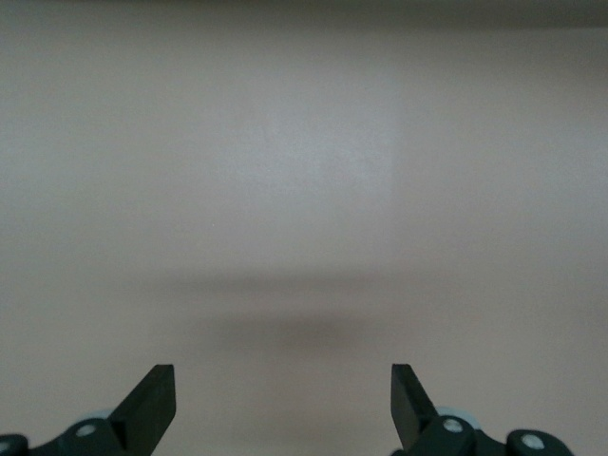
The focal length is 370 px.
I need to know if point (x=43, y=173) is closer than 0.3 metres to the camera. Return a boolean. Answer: false
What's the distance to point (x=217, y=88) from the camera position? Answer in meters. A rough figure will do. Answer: 0.55 metres
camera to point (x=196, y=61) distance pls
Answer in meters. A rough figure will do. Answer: 0.55 metres
